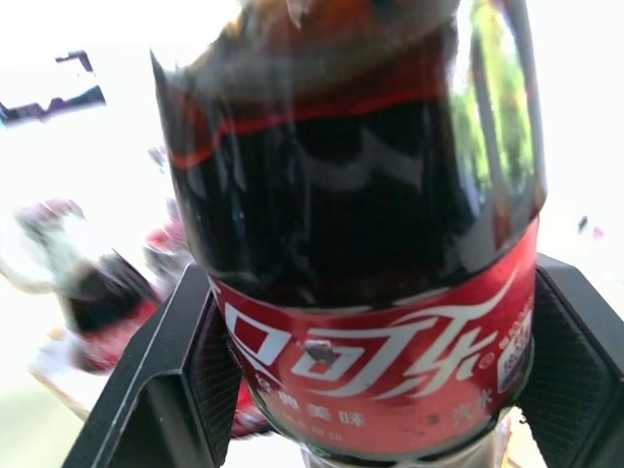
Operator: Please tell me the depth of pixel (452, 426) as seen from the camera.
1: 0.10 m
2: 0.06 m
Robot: 2
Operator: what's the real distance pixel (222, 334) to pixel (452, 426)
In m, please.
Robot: 0.04 m
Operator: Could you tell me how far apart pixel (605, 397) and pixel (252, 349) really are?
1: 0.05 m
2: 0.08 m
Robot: 1
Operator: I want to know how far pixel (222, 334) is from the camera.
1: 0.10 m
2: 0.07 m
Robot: 2
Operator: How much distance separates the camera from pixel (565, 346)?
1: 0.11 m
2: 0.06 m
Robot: 2
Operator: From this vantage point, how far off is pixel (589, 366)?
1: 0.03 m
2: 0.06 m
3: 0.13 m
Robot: 2
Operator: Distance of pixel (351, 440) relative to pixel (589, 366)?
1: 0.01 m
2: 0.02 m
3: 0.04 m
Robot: 3
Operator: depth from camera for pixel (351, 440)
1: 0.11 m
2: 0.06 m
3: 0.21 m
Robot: 2
